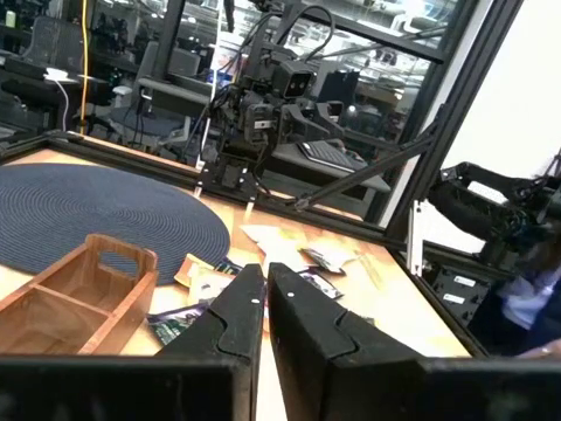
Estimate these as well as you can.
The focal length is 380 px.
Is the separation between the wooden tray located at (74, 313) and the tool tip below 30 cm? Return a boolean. True
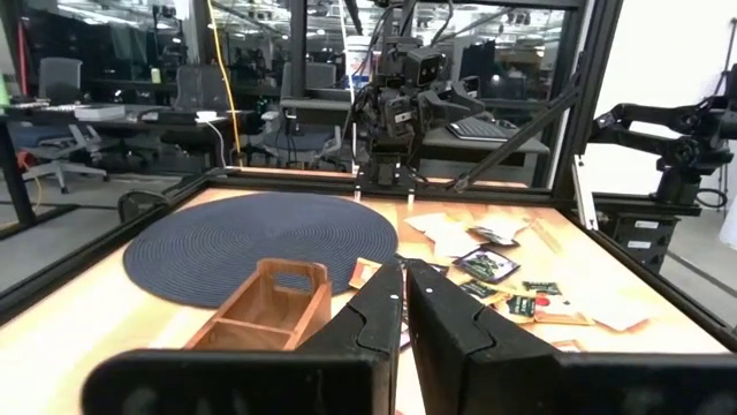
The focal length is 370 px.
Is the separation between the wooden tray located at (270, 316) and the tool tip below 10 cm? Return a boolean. False
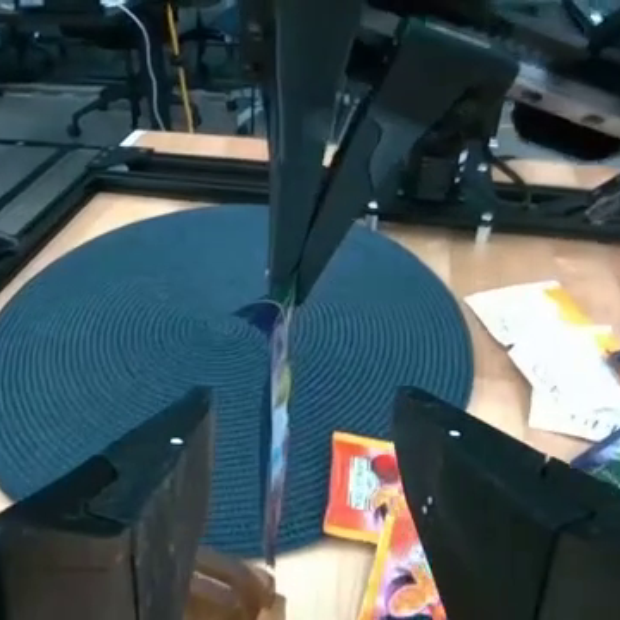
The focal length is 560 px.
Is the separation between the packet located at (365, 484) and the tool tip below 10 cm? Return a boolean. False
